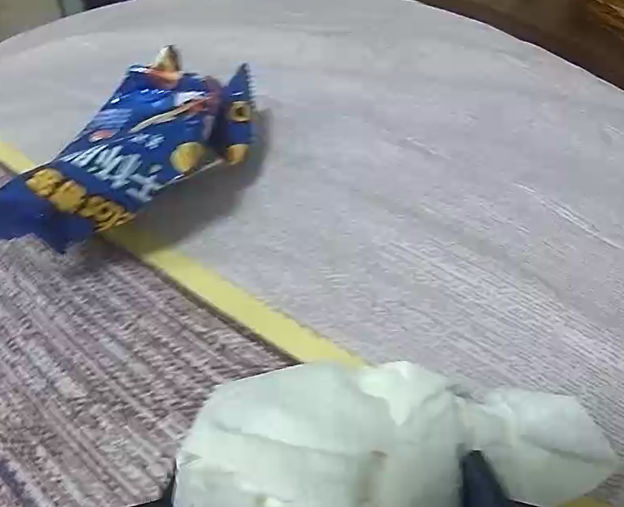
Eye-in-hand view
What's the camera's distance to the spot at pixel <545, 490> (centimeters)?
10.2cm.
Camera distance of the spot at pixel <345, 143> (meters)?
0.224m.
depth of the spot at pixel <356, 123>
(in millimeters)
236mm.
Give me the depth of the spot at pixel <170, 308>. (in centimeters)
15.8cm.
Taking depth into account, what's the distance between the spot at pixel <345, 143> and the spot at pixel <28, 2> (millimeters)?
852mm.
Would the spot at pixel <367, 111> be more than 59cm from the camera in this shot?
Nope.
